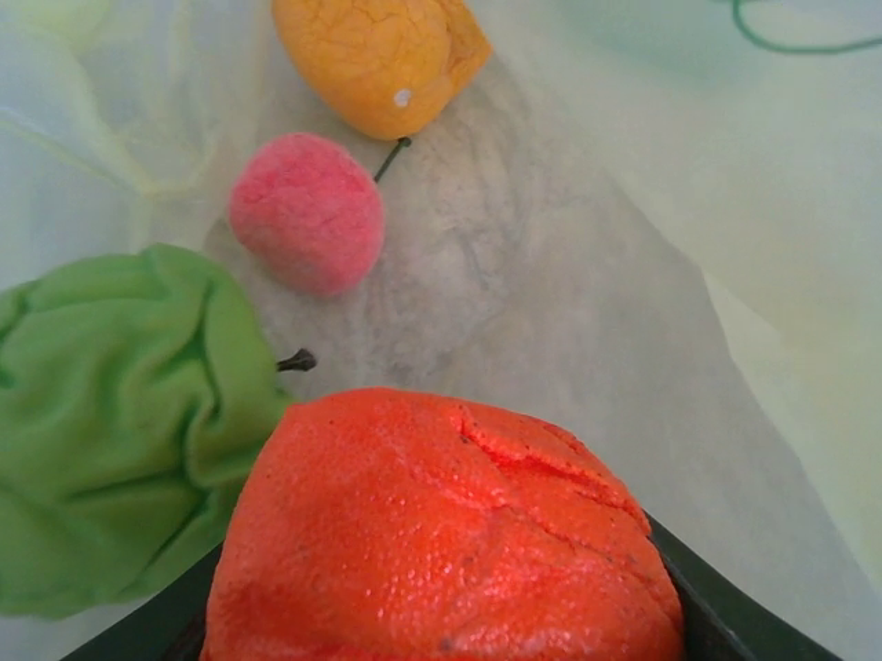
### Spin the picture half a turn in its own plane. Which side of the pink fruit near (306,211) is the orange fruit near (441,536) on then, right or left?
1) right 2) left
2)

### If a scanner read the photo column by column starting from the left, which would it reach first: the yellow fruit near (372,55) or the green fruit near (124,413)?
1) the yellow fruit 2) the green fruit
2)

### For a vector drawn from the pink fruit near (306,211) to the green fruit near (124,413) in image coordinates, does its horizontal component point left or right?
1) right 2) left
2)

